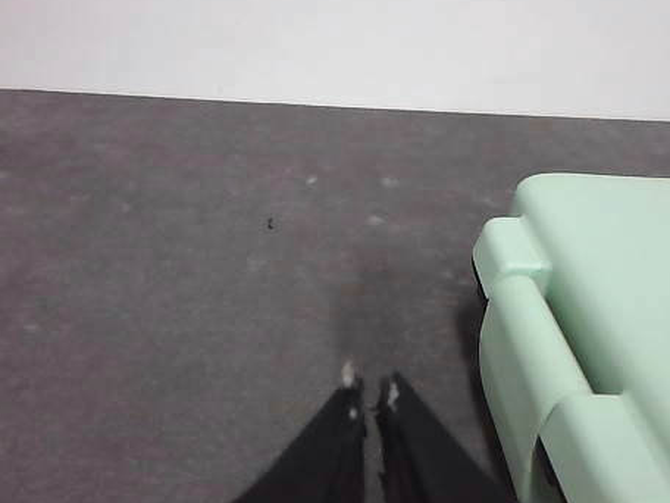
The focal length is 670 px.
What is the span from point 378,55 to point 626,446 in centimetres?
56.0

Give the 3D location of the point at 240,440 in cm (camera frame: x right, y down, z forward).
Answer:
(-4.1, 8.2, 29.5)

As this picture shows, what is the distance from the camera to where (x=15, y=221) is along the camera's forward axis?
45.6cm

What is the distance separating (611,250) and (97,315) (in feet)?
0.864

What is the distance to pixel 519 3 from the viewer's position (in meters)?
0.659

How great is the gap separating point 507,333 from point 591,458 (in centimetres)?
7.6

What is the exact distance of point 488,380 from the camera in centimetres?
29.4

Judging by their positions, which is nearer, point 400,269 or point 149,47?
point 400,269

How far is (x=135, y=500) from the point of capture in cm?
26.7

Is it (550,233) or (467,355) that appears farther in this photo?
(467,355)

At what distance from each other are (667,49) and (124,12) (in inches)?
21.92

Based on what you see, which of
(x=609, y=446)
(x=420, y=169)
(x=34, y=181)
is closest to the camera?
(x=609, y=446)

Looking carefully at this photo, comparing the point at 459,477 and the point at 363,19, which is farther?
the point at 363,19

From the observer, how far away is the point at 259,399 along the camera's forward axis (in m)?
0.318

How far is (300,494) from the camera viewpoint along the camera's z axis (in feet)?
0.269

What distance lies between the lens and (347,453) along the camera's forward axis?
0.304 feet

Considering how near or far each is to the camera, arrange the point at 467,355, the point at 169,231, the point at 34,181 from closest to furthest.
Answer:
the point at 467,355, the point at 169,231, the point at 34,181

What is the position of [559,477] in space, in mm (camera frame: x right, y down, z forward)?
(69, 70, 205)

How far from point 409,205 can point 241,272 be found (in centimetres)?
15.6

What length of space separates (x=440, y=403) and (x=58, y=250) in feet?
0.842

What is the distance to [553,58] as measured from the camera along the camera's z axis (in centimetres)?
68.9

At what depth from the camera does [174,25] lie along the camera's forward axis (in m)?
0.668

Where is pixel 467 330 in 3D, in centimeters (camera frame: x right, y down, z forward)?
(7.4, 4.4, 37.0)
